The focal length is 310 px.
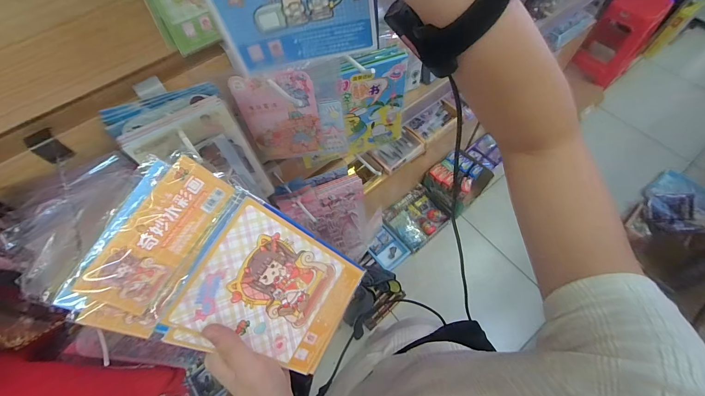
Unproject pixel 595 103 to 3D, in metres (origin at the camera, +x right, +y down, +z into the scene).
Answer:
(1.687, -0.660, 2.140)

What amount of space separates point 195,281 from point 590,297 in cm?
28.6

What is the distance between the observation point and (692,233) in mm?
1439

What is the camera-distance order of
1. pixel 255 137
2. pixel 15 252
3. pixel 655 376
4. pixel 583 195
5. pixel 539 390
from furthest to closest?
pixel 255 137 → pixel 15 252 → pixel 583 195 → pixel 539 390 → pixel 655 376

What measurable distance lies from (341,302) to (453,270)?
1.30 m

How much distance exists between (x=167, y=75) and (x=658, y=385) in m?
0.50

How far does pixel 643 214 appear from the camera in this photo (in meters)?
1.59

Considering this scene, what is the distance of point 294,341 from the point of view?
283 millimetres

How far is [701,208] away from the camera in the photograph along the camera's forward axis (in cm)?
157.0

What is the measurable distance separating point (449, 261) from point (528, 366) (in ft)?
4.36

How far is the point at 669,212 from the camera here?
60.51 inches

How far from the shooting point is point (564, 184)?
25.3cm

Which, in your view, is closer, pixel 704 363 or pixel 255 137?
pixel 704 363

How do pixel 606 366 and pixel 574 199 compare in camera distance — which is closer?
pixel 606 366

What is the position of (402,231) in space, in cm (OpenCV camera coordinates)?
(25.3, 17.3, 157.1)

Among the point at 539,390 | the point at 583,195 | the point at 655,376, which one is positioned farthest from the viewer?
the point at 583,195

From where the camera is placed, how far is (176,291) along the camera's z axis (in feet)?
0.74

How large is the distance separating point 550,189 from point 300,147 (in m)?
0.33

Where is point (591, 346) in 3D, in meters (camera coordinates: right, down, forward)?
(0.161, 0.100, 0.208)

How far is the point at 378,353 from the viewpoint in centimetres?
50.6

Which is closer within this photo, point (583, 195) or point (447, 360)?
point (583, 195)

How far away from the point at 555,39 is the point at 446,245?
134.1 cm

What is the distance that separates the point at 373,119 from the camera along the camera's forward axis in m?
0.50
